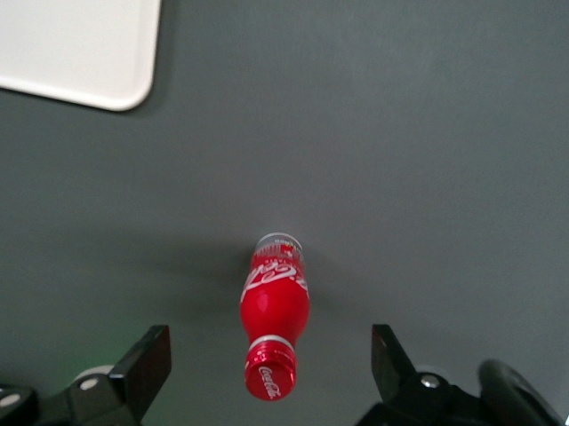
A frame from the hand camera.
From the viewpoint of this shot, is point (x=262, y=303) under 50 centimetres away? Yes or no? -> yes
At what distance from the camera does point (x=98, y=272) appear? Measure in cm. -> 37.1
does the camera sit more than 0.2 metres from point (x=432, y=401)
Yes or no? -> no
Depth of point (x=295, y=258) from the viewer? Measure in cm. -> 31.5
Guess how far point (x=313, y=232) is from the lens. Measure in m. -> 0.367
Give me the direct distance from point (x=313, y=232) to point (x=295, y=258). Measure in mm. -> 60
